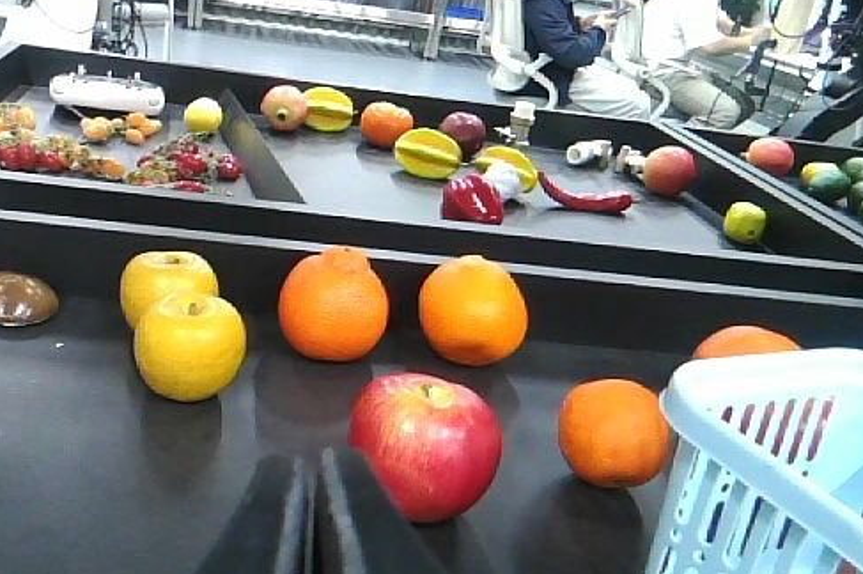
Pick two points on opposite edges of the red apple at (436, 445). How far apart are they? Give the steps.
Actual span: about 9.5 cm
Opposite edges: (384, 376), (476, 499)
Apparent span = sqrt((476 - 384)^2 + (499 - 376)^2) = 154 px
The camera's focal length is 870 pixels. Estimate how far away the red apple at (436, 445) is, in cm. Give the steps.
Distance = focal length * actual span / apparent span = 870 * 9.5 / 154 = 53.7 cm
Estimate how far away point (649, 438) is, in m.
0.593
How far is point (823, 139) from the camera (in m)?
2.542
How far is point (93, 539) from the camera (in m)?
0.497
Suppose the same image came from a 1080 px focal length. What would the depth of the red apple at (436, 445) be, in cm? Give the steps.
Distance = focal length * actual span / apparent span = 1080 * 9.5 / 154 = 66.6 cm
